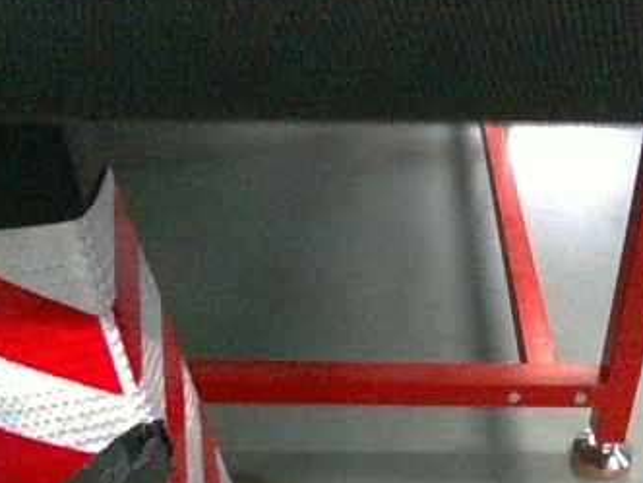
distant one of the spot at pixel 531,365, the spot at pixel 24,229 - The spot at pixel 531,365
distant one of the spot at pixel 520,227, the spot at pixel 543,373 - The spot at pixel 520,227
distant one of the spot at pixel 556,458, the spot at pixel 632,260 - The spot at pixel 556,458
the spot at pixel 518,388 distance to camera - 90.1 centimeters
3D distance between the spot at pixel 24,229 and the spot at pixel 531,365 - 61.0 centimeters
